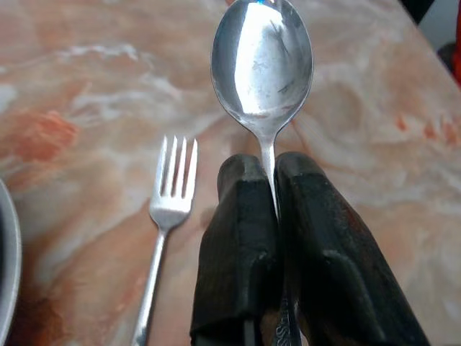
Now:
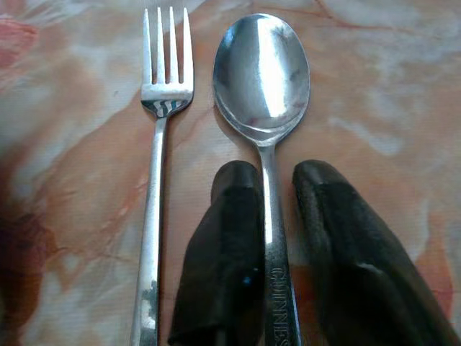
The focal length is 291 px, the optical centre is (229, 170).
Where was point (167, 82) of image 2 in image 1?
[172, 196]
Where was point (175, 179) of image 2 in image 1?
[165, 284]
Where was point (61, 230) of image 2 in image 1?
[68, 317]
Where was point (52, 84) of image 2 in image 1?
[81, 182]
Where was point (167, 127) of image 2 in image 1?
[167, 237]
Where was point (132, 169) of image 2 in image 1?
[133, 269]
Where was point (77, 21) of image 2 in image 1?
[110, 126]
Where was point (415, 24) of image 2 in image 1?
[372, 171]
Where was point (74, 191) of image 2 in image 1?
[84, 283]
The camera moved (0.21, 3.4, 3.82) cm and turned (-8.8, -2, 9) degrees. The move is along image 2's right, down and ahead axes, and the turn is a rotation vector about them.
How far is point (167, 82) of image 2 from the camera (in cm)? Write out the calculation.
Same point in image 1: (172, 196)
Lens distortion: small
Corrected for the turn = (172, 196) rotated by (8.8, 2, -9) degrees = (184, 159)
Parallax in y = 159 - 82 = 77 px
Pixels from centre = 159 - 170 = -11 px
Depth = (focal length * move down - pixels from centre * move ahead) / parallax = (291 * 3.4 - (-11) * 3.82) / 77 = (989.4 - (-42.02)) / 77 = 1031.42 / 77 = 13.4 cm
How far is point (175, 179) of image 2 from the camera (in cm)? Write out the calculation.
Same point in image 1: (165, 284)
Lens distortion: small
Corrected for the turn = (165, 284) rotated by (8.8, 2, -9) degrees = (193, 242)
Parallax in y = 242 - 179 = 63 px
Pixels from centre = 242 - 170 = 72 px
Depth = (focal length * move down - pixels from centre * move ahead) / parallax = (291 * 3.4 - 72 * 3.82) / 63 = (989.4 - 275.04) / 63 = 714.36 / 63 = 11.3 cm
